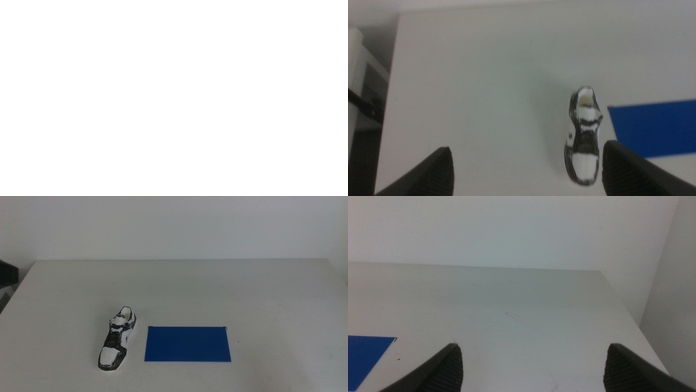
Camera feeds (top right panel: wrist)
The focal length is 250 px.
> How wide is the shoe near (584, 135) from the gripper's point of view? Answer in a sentence.
From the image, the width of the shoe near (584, 135) is estimated at 0.043 meters.
> The shoe near (584, 135) — how long is it? Answer in a sentence.
The physical length of the shoe near (584, 135) comes to roughly 0.152 meters.
> What depth would a depth sensor at the camera report for the shoe near (584, 135)? Tell me briefly.
The depth at the shoe near (584, 135) is 0.365 meters.
